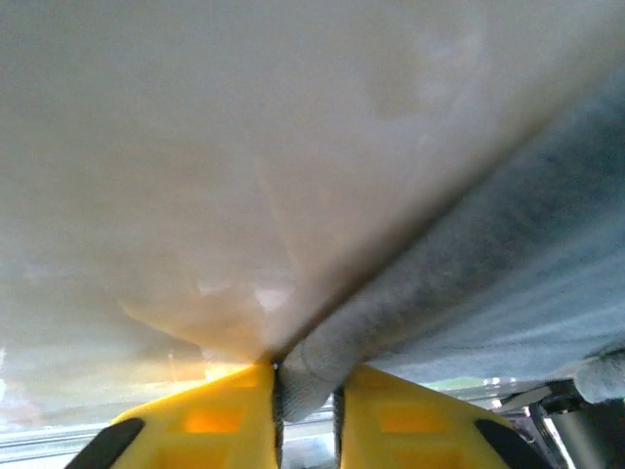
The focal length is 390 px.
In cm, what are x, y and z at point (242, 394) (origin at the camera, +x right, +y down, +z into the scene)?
(-1.2, 3.0, 7.3)

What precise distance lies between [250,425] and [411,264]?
0.123 feet

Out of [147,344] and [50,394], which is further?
[50,394]

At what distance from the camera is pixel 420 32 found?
0.030m

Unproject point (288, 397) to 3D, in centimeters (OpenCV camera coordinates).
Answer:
(-0.4, 3.8, 9.0)

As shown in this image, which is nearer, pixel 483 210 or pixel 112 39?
pixel 112 39

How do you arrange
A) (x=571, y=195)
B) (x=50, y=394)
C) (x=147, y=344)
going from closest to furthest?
1. (x=571, y=195)
2. (x=147, y=344)
3. (x=50, y=394)

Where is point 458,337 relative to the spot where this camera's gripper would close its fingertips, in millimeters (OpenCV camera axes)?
(38, -9, 3)

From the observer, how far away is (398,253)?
0.062m

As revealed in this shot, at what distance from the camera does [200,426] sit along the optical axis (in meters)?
0.071

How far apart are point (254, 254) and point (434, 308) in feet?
0.121

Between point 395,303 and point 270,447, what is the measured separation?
0.109ft

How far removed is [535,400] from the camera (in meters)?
0.323

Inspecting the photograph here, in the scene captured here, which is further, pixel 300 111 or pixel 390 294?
pixel 390 294

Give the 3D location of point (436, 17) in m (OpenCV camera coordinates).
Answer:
(0.010, -0.016, 0.028)

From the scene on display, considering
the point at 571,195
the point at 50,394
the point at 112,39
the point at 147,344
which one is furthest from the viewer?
the point at 50,394

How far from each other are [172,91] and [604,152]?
49mm

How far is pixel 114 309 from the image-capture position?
62 millimetres

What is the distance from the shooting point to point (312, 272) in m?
0.062

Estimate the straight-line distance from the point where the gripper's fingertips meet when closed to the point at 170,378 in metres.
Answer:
0.038

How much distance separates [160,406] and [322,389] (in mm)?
33

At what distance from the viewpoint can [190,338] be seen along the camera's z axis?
7.8 cm

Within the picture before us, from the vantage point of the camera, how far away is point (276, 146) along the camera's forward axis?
37 millimetres

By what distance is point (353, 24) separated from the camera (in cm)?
2.8

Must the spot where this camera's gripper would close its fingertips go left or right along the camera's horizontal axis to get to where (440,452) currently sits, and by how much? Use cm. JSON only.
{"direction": "right", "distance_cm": 2.0}

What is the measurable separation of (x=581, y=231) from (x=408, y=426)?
0.046 metres
